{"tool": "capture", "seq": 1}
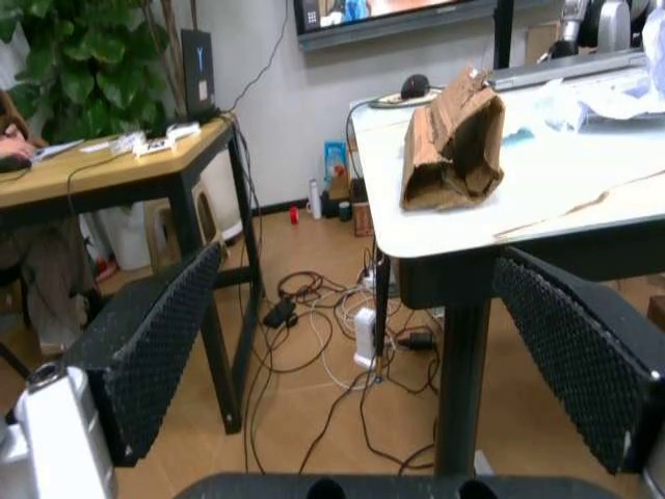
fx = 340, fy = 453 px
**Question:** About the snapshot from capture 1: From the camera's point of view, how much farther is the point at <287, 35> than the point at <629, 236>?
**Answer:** about 209.3 cm

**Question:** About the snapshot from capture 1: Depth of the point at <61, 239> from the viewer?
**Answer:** about 136.0 cm

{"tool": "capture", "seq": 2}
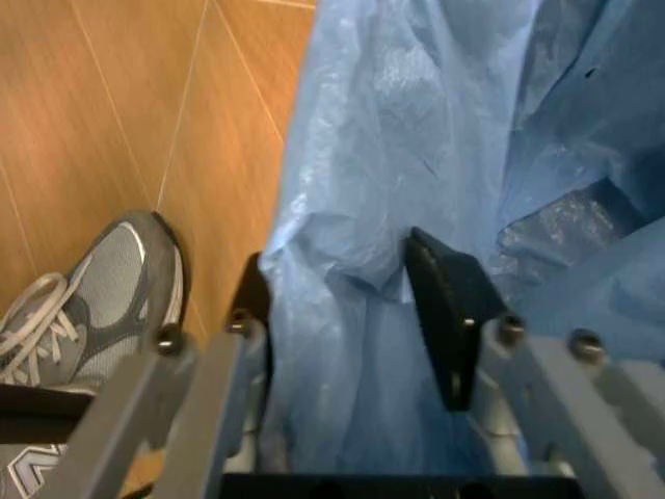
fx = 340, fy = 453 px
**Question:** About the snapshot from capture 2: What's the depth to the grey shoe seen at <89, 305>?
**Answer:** about 26.3 cm

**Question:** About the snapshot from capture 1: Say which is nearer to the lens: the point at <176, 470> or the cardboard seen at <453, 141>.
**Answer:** the cardboard seen at <453, 141>

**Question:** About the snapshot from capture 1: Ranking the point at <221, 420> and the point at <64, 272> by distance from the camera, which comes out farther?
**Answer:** the point at <64, 272>

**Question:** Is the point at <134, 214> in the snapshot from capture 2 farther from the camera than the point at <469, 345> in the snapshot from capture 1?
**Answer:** nope

